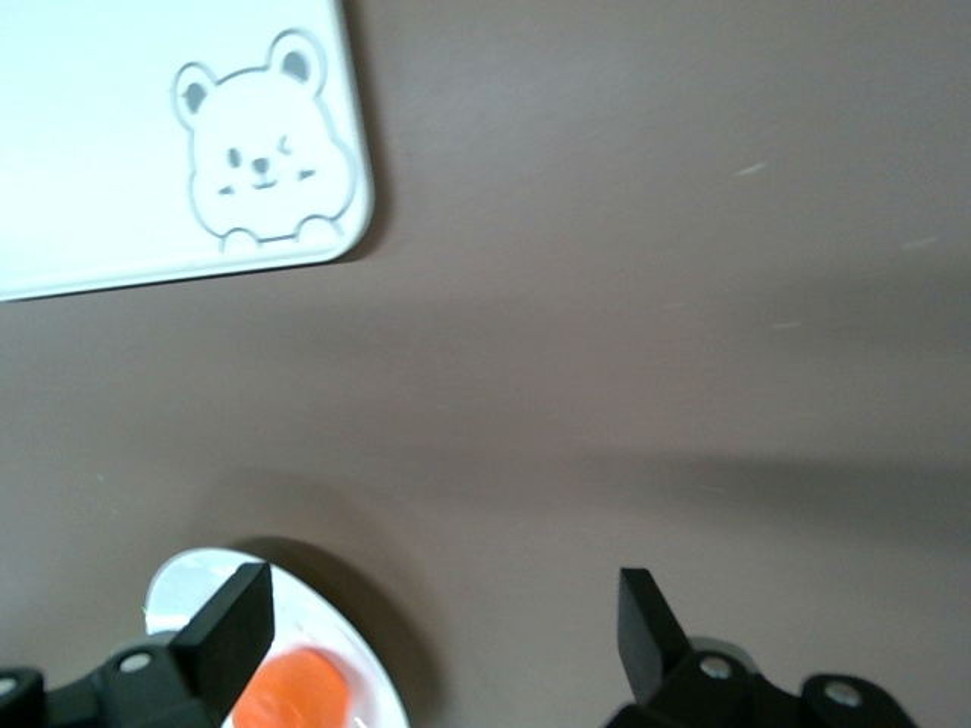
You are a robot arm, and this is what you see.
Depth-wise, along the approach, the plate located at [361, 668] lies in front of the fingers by 204mm.
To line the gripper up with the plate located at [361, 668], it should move 71mm to the left and 164mm down.
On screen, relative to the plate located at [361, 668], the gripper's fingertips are higher.
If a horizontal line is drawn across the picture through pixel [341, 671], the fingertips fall above it.
